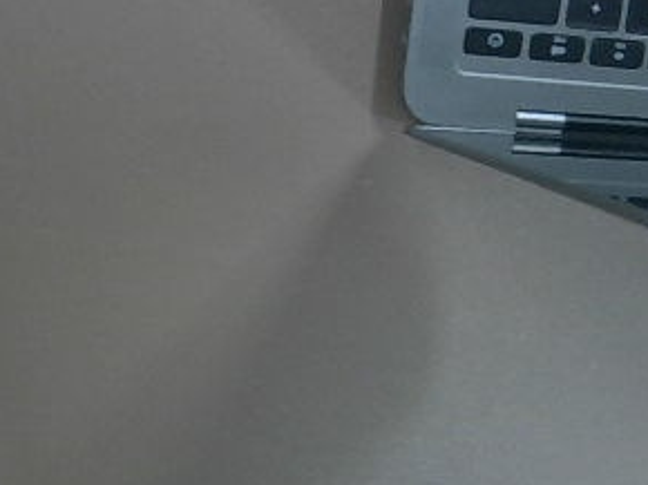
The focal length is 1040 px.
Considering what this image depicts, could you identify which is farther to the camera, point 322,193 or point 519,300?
point 519,300

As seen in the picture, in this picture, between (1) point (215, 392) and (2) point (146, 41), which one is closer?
(2) point (146, 41)

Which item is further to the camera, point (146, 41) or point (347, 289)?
point (347, 289)

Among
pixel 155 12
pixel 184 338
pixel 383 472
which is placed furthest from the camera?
pixel 383 472

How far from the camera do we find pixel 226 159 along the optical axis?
0.27 metres

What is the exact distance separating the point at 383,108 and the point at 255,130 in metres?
0.04

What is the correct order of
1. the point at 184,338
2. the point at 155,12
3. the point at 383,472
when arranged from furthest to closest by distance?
the point at 383,472 > the point at 184,338 > the point at 155,12

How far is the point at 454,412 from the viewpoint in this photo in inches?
12.04

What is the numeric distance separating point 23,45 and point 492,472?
183mm

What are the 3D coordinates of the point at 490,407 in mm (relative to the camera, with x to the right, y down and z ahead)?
(49, 49, 310)

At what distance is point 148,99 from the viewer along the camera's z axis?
255 millimetres

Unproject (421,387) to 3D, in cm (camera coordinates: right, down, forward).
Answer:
(2.8, 4.2, 30.0)

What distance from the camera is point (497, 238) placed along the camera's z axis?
29.6cm

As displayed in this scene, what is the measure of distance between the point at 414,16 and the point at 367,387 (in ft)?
0.34

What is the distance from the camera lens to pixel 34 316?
25.8 centimetres

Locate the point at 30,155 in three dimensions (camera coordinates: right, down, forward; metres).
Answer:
(-0.071, -0.021, 0.249)

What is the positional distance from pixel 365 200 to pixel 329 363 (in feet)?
0.15

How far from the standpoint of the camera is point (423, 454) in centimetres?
30.6

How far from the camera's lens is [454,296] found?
29.7 centimetres

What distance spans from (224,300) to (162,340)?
0.02 metres

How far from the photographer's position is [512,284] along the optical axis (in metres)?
0.30

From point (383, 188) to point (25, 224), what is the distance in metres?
0.09

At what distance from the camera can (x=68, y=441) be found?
269 mm
